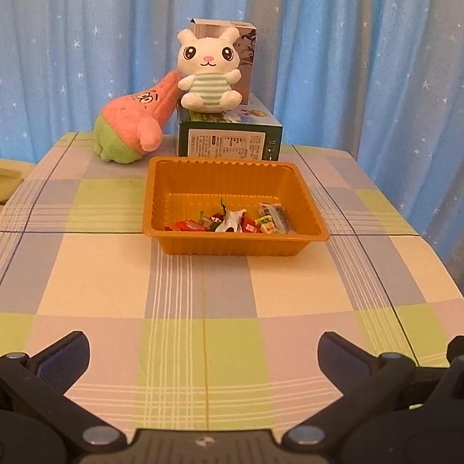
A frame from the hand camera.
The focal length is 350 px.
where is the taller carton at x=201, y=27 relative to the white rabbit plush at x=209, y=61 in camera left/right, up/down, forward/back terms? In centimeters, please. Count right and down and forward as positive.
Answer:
(-1.5, -10.4, +2.4)
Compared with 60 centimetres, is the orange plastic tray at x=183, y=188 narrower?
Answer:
Yes.
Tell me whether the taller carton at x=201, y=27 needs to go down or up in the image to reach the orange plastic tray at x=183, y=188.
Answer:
down
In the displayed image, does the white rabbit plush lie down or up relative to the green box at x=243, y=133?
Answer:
up
